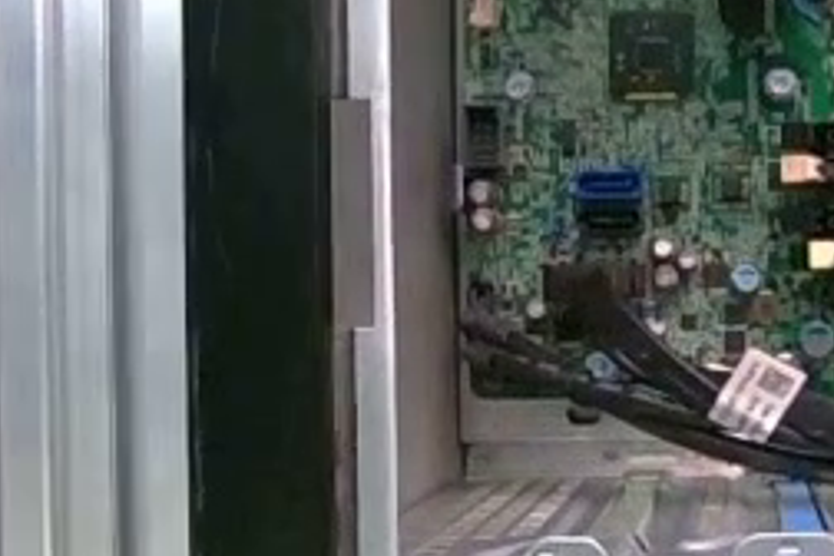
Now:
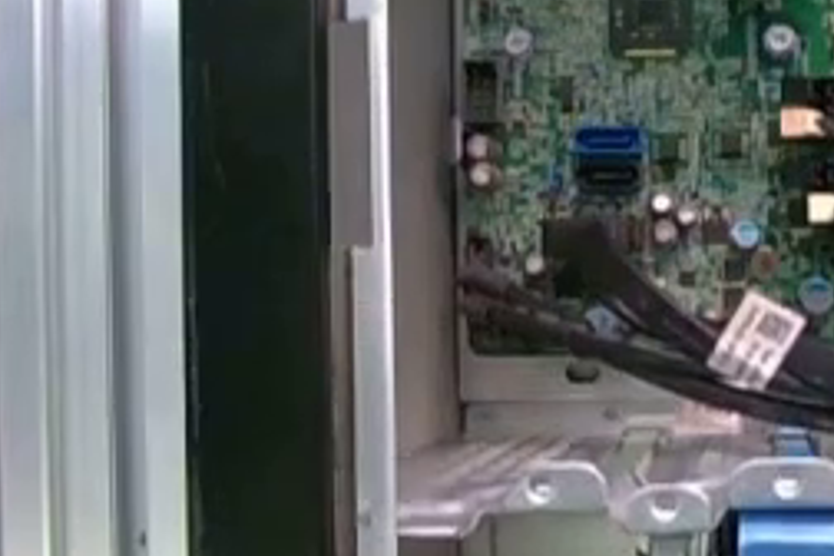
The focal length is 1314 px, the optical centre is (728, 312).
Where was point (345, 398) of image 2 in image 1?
[348, 477]
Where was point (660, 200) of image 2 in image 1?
[661, 244]
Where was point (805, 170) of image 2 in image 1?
[806, 216]
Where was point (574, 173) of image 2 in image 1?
[575, 217]
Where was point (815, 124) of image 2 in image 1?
[816, 170]
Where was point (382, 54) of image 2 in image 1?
[384, 126]
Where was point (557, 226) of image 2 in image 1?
[559, 272]
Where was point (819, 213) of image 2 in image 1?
[820, 259]
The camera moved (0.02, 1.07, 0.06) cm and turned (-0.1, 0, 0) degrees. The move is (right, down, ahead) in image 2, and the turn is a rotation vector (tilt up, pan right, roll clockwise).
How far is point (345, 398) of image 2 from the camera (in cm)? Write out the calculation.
Match in image 1: (348, 477)
Lens distortion: small
Corrected for the turn = (348, 477) rotated by (0.1, 0, 0) degrees = (348, 475)
Shift in y = 475 - 398 = 77 px
Pixels from centre = 475 - 312 = 163 px
Depth = (focal length · move down - pixels from centre · move ahead) / shift = (1314 · 1.07 - 163 · 0.06) / 77 = (1405.98 - 9.78) / 77 = 1396.2 / 77 = 18.1 cm
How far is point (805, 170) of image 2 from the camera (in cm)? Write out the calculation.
Match in image 1: (806, 216)
Lens distortion: small
Corrected for the turn = (806, 216) rotated by (0.1, 0, 0) degrees = (806, 214)
Shift in y = 214 - 170 = 44 px
Pixels from centre = 214 - 312 = -98 px
Depth = (focal length · move down - pixels from centre · move ahead) / shift = (1314 · 1.07 - (-98) · 0.06) / 44 = (1405.98 - (-5.88)) / 44 = 1411.86 / 44 = 32.1 cm
